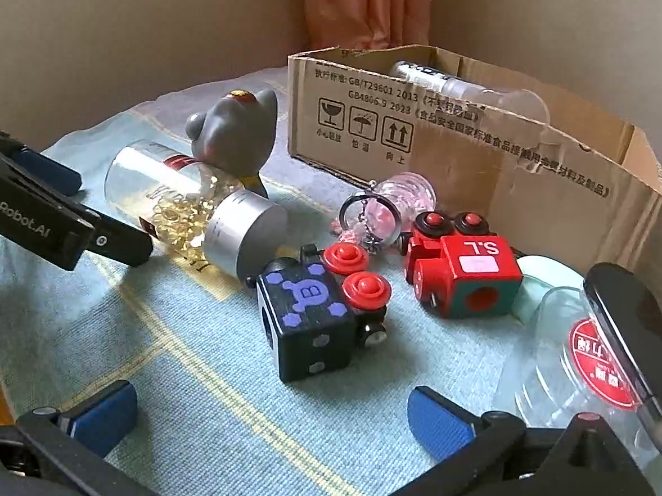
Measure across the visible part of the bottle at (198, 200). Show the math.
Actual size ≈ 4.4 cm
Endpoints: (169, 246), (218, 169)
Apparent size = √((218 − 169)² + (246 − 169)²) = 91 px
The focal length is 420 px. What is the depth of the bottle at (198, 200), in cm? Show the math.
Distance from the camera = focal length × actual size ÷ apparent size = 420 × 4.4 ÷ 91 = 20.3 cm
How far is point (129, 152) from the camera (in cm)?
20.6
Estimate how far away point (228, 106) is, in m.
0.192
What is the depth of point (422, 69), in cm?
31.9
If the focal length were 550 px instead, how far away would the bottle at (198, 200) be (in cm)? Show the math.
Distance from the camera = focal length × actual size ÷ apparent size = 550 × 4.4 ÷ 91 = 26.6 cm
